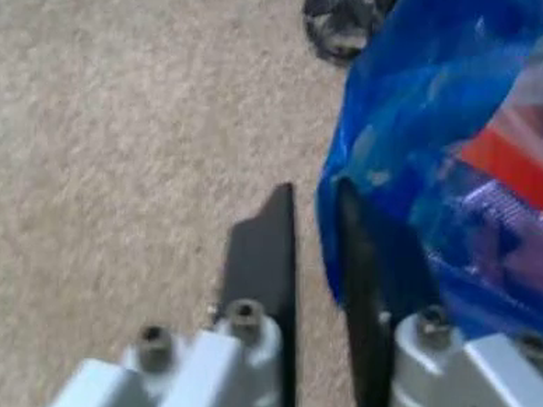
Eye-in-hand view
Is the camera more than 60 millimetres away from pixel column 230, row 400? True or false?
true

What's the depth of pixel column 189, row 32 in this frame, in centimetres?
about 36.6 centimetres

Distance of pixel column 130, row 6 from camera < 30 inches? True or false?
true

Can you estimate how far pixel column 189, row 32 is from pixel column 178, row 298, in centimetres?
about 16.5 centimetres

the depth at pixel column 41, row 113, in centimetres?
about 34.8 centimetres

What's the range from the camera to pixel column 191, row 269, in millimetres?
about 297 millimetres

